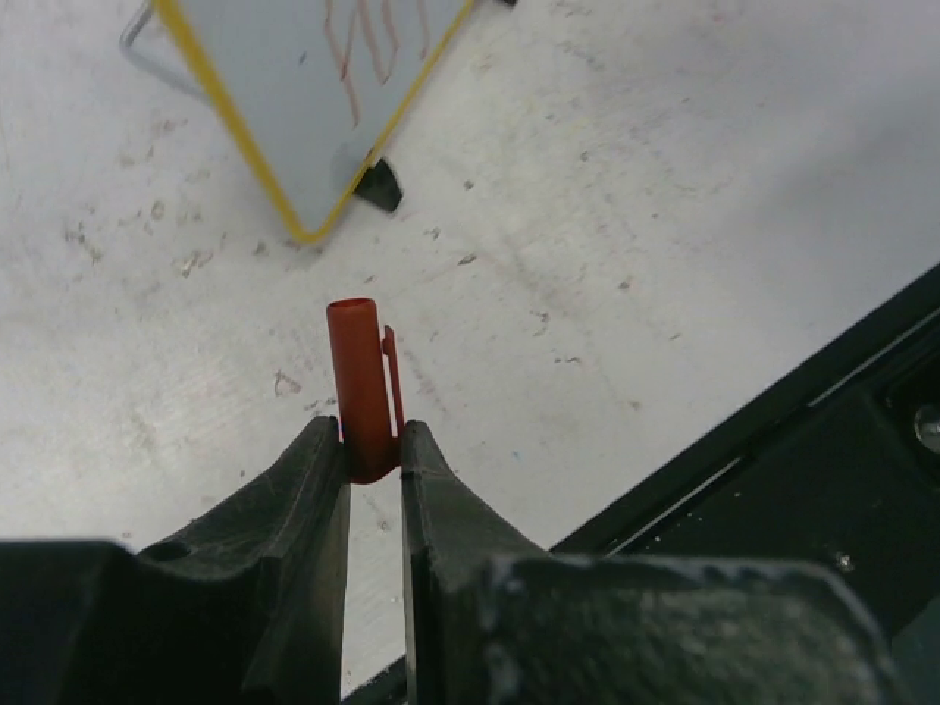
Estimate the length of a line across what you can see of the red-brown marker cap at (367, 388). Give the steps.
Actual span ≈ 4.0 cm
Opposite edges: (356, 299), (380, 478)
Apparent span = √((380 − 356)² + (478 − 299)²) = 181 px
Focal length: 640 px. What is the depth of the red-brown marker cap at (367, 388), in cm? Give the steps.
Depth = focal length × actual span / apparent span = 640 × 4.0 / 181 = 14.1 cm
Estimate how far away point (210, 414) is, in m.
0.316
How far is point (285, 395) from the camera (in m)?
0.324
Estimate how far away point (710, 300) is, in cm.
38.0
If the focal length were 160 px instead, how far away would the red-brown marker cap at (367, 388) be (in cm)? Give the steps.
Depth = focal length × actual span / apparent span = 160 × 4.0 / 181 = 3.5 cm
